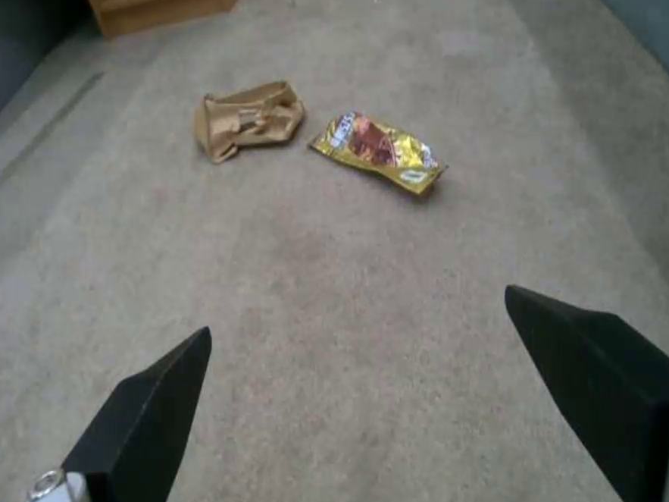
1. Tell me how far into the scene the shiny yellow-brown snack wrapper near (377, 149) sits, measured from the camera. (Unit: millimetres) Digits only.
486
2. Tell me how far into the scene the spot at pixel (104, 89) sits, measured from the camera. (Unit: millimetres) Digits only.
839
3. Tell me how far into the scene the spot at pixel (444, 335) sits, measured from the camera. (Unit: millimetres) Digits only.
328
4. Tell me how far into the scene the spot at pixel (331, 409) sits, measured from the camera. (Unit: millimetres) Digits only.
308
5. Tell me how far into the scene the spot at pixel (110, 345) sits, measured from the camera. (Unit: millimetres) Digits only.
394
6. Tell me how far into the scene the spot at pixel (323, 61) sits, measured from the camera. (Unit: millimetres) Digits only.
704
